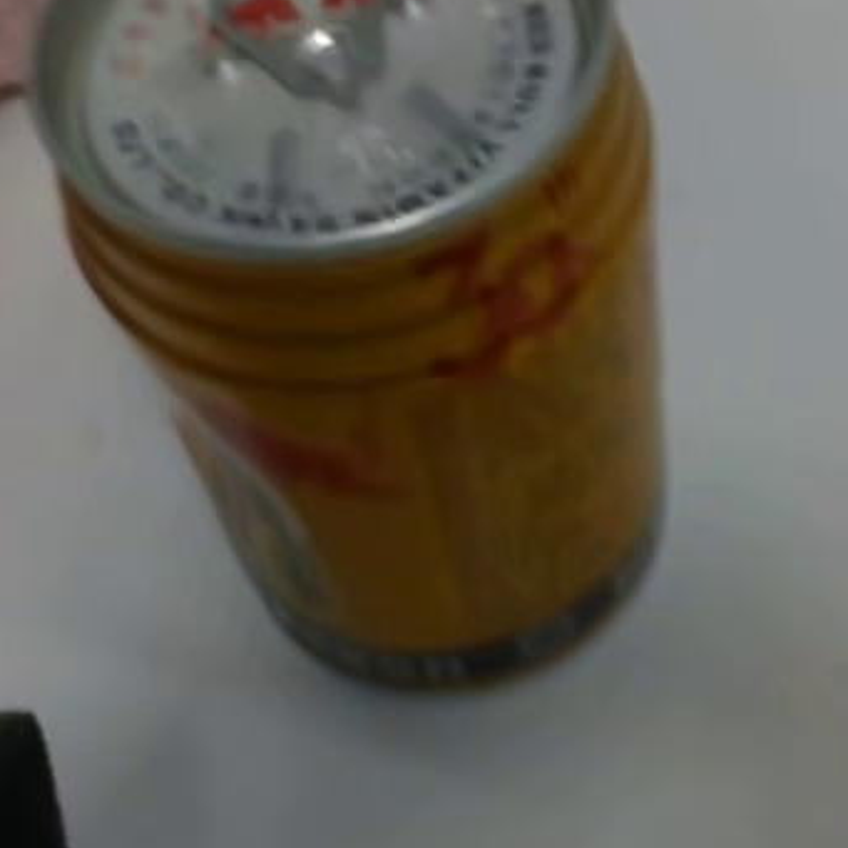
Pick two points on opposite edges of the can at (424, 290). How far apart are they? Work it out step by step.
Physical size ~ 5.9 cm
Opposite edges: (102, 301), (656, 283)
Apparent size = sqrt((656 - 102)**2 + (301 - 283)**2) = 554 px
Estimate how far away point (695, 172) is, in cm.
25.4
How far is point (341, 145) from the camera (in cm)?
14.4
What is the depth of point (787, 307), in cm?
23.6
